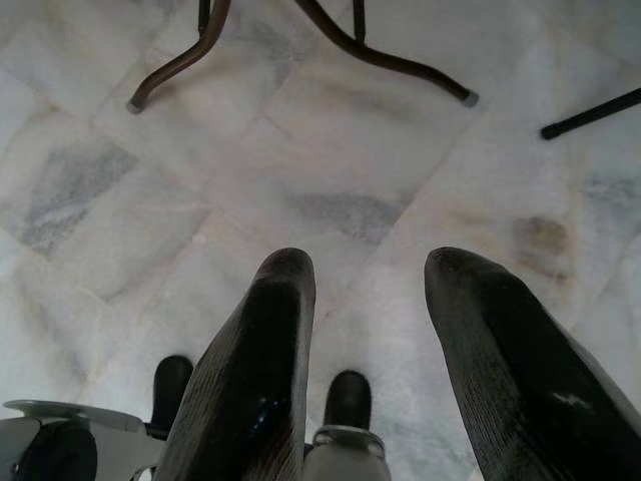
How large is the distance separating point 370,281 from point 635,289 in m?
0.423

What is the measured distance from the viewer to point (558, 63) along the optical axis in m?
0.747

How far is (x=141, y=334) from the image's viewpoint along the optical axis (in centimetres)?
68.4

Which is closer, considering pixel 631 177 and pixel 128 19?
pixel 631 177

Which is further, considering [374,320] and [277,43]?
[277,43]

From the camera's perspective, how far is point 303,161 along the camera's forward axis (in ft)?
2.357

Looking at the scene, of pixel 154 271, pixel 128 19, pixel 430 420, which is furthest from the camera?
pixel 128 19

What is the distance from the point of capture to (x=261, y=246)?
69.6cm

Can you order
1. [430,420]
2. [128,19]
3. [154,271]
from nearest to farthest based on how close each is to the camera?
[430,420] < [154,271] < [128,19]

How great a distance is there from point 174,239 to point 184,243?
0.065ft

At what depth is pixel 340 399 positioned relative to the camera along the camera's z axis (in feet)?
2.030

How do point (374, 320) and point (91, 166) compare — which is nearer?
point (374, 320)

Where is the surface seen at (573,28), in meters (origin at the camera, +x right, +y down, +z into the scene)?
(0.498, -0.415, 0.784)

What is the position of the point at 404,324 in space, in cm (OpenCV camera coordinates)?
(13.6, 13.7, 65.1)

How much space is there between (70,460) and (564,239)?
71.3 cm

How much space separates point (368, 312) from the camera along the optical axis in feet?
2.166

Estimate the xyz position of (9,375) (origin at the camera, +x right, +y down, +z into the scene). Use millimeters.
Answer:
(-537, 234, 695)

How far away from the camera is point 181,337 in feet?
2.219

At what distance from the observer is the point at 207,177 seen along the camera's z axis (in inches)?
28.71

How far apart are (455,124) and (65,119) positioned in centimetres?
75.2

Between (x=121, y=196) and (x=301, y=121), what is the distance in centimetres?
36.0

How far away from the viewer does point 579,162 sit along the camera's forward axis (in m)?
0.684

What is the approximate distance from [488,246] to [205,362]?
26.29 inches
